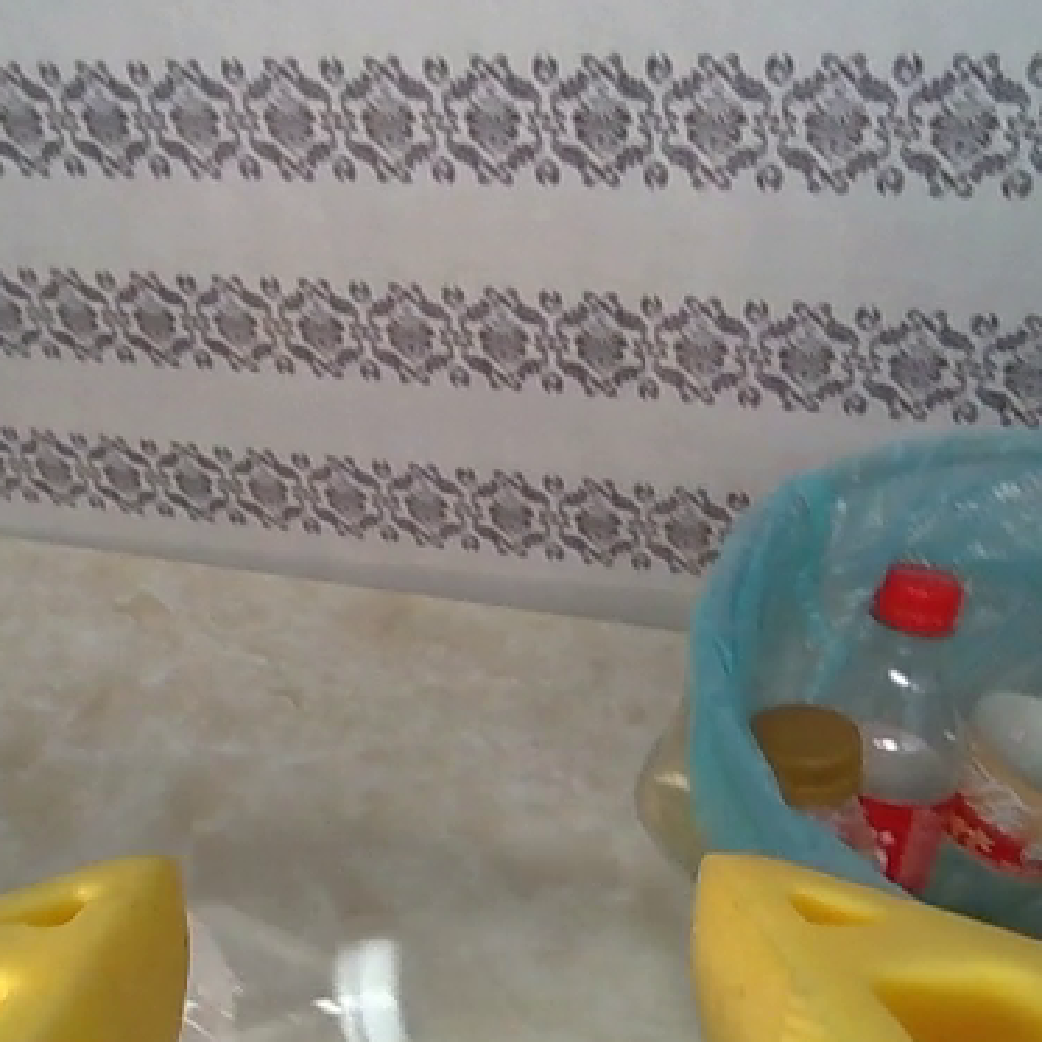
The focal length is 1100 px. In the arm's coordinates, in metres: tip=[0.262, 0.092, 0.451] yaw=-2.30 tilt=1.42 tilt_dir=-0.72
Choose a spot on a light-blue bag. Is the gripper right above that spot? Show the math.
Light-blue bag: at (1037, 521)
Where the gripper would land: below the picture
Offset right in the picture: about 0.217 m
Offset up in the picture: about 0.281 m
Picture right, in the arm's axes = (cos(yaw), sin(yaw)) = (cos(-2.30), sin(-2.30)) = (-0.666, -0.746)
Picture up, in the arm's axes = (-sin(yaw), cos(yaw)) = (0.746, -0.666)
Move = offset right * picture right + offset up * picture up = 0.217 * (-0.666, -0.746) + 0.281 * (0.746, -0.666) = (0.065, -0.349) m
New position = tip + move = (0.262, 0.092) + (0.065, -0.349) = (0.327, -0.257) m
Length of the move = sqrt(0.065^2 + (-0.349)^2) = 0.355 m
Lined up (within 0.02 m)? 0.355 >= 0.02, so no
